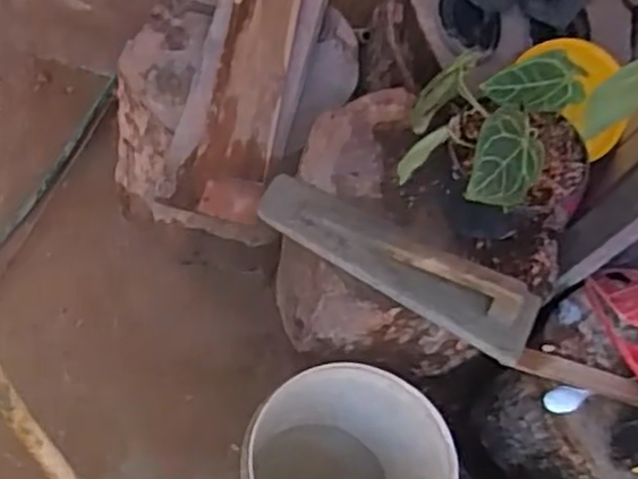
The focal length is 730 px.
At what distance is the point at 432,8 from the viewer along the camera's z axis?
119.7 cm

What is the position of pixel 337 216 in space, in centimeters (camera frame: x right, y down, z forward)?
(1.9, -2.7, 99.4)

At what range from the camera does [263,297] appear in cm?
149.5

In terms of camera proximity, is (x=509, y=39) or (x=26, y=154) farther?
(x=26, y=154)

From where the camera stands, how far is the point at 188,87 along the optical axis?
1.237 meters

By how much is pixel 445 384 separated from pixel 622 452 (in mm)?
510

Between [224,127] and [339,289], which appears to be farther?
[224,127]

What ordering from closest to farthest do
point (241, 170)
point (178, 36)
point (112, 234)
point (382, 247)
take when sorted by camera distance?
1. point (382, 247)
2. point (241, 170)
3. point (178, 36)
4. point (112, 234)

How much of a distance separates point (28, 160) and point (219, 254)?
0.467 meters

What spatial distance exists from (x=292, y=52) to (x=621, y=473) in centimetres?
80.7

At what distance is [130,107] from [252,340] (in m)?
0.516

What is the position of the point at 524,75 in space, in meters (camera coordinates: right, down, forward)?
(0.238, -0.192, 0.950)

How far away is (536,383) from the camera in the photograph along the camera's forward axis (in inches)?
43.85

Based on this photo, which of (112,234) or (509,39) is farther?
(112,234)

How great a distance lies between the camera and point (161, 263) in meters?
1.497

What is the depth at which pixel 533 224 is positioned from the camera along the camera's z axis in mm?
1087

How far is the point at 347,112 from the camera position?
1139 mm

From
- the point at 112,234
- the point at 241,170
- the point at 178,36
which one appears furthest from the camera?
the point at 112,234

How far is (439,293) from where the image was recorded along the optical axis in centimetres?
98.7

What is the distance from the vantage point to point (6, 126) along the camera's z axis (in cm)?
156.8

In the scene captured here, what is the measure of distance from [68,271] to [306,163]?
2.121ft

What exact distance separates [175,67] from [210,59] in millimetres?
67

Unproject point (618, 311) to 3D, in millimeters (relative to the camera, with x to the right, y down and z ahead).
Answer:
(409, 106, 1091)
